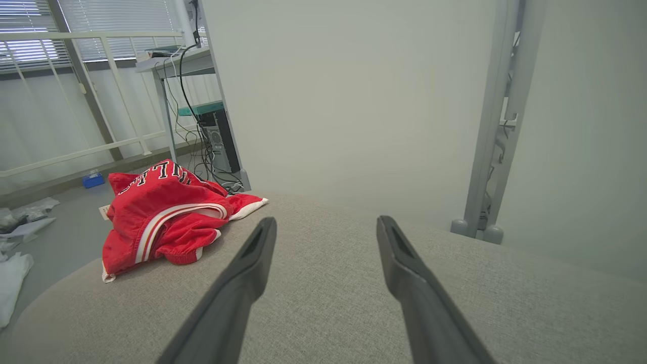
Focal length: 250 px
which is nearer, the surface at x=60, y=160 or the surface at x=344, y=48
The surface at x=344, y=48.
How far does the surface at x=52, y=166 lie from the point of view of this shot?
~78.3 in.
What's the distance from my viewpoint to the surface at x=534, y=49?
~16.7 in.
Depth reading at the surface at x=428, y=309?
~2.6 in.
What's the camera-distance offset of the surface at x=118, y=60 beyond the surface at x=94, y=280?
~66.3 in.
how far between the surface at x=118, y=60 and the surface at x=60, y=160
~38.1 in.
